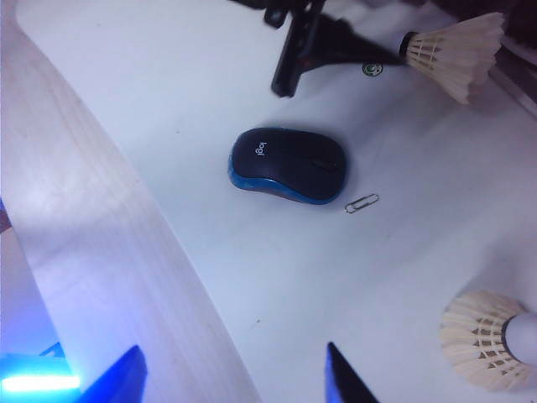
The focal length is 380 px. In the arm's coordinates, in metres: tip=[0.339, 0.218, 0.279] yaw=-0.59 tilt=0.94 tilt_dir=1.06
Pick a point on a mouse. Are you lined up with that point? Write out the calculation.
Mouse: at (297, 165)
Going straight down, the gripper lands at: (292, 353)
Gap right in the picture ≈ 0.006 m
Gap up in the picture ≈ 0.133 m
Picture right, in the arm's axes = (cos(yaw), sin(yaw)) = (cos(-0.59), sin(-0.59)) = (0.831, -0.556)
Picture up, in the arm's axes = (-sin(yaw), cos(yaw)) = (0.556, 0.831)
Move = gap right × picture right + gap up × picture up = 0.006 × (0.831, -0.556) + 0.133 × (0.556, 0.831) = (0.079, 0.107) m
New position = tip + move = (0.339, 0.218) + (0.079, 0.107) = (0.418, 0.325) m
Distance to move = √(0.079² + 0.107²) = 0.133 m
Lined up (within 0.02 m)? 0.133 ≥ 0.02, so no
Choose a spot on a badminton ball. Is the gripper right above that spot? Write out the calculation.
Badminton ball: at (454, 54)
Going straight down, the gripper lands at: (292, 353)
Gap right in the picture ≈ 0.125 m
Gap up in the picture ≈ 0.212 m
Picture right, in the arm's axes = (cos(yaw), sin(yaw)) = (cos(-0.59), sin(-0.59)) = (0.831, -0.556)
Picture up, in the arm's axes = (-sin(yaw), cos(yaw)) = (0.556, 0.831)
Move = gap right × picture right + gap up × picture up = 0.125 × (0.831, -0.556) + 0.212 × (0.556, 0.831) = (0.222, 0.107) m
New position = tip + move = (0.339, 0.218) + (0.222, 0.107) = (0.561, 0.325) m
Distance to move = √(0.222² + 0.107²) = 0.246 m
Lined up (within 0.02 m)? 0.246 ≥ 0.02, so no
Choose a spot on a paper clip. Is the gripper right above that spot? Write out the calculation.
Paper clip: at (367, 201)
Going straight down, the gripper lands at: (292, 353)
Gap right in the picture ≈ 0.061 m
Gap up in the picture ≈ 0.115 m
Picture right, in the arm's axes = (cos(yaw), sin(yaw)) = (cos(-0.59), sin(-0.59)) = (0.831, -0.556)
Picture up, in the arm's axes = (-sin(yaw), cos(yaw)) = (0.556, 0.831)
Move = gap right × picture right + gap up × picture up = 0.061 × (0.831, -0.556) + 0.115 × (0.556, 0.831) = (0.115, 0.062) m
New position = tip + move = (0.339, 0.218) + (0.115, 0.062) = (0.454, 0.280) m
Distance to move = √(0.115² + 0.062²) = 0.131 m
Lined up (within 0.02 m)? 0.131 ≥ 0.02, so no
